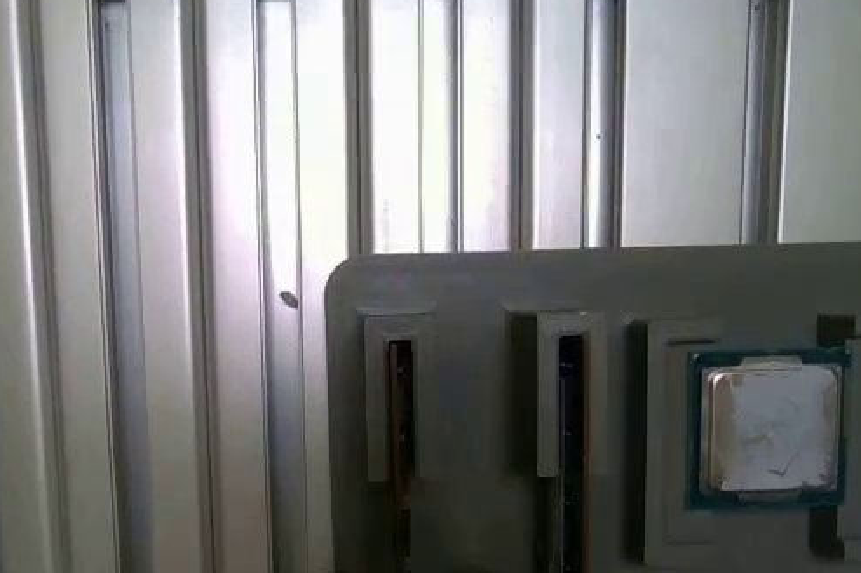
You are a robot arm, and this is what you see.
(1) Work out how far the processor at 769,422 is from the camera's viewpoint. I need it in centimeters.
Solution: 15.6 cm or so.
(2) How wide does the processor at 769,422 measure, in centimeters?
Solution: Something like 3.5 cm.
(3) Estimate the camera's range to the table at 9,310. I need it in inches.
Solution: I'd estimate 6.8 in.
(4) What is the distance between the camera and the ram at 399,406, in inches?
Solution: Around 6.2 in.
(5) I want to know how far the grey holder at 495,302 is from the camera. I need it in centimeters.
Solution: I'd say 16.4 cm.
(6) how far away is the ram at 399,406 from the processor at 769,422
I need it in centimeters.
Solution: Estimated: 8.5 cm.
